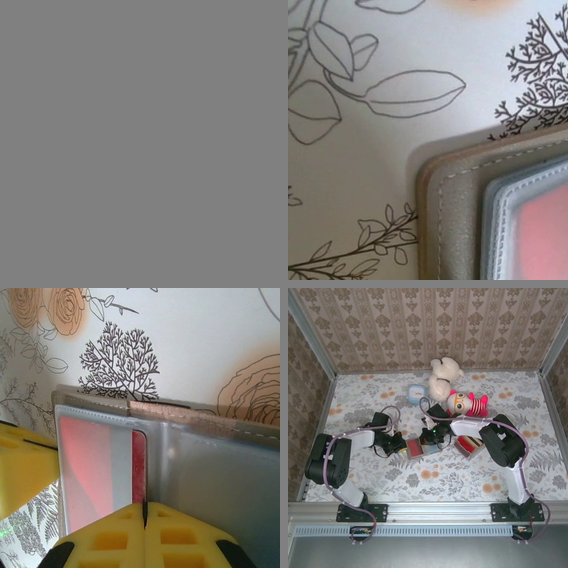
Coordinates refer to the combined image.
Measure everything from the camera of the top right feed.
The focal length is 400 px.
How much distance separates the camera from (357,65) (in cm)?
6.4

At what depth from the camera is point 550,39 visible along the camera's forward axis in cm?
8.6

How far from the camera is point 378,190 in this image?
7.3cm

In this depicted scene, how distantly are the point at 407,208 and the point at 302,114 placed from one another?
2.8 cm

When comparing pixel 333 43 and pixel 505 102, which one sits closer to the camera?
pixel 333 43

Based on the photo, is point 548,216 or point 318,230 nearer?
point 318,230

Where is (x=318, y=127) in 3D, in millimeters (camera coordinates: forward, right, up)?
(63, -17, 2)

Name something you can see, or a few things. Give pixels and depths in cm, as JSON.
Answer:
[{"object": "red card", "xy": [562, 238], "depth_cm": 9.7}, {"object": "card holder", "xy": [455, 228], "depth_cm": 8.2}]

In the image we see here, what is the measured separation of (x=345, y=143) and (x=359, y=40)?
0.017 meters

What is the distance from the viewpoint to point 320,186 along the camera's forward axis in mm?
66

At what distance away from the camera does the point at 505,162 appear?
84mm

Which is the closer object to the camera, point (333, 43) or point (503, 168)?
point (333, 43)

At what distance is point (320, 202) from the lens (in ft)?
0.221

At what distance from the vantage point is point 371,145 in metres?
0.069

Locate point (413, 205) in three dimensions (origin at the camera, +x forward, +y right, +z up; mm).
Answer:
(79, -3, -13)

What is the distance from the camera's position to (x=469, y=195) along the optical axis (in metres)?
0.081
